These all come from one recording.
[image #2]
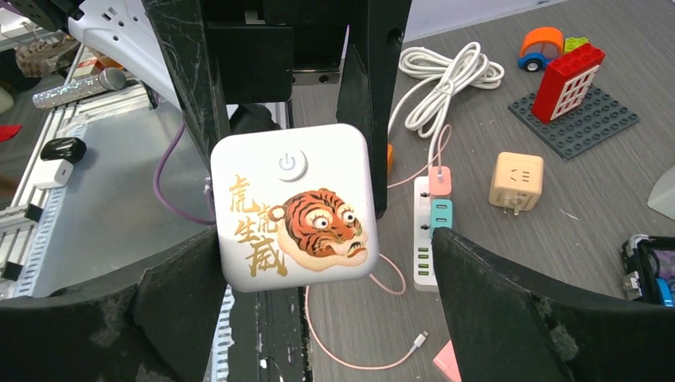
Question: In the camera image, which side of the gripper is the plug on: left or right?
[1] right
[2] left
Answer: 1

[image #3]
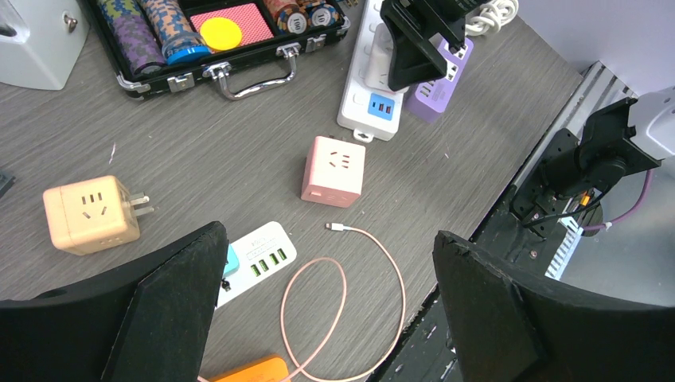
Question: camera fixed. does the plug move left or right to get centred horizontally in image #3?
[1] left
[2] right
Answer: 2

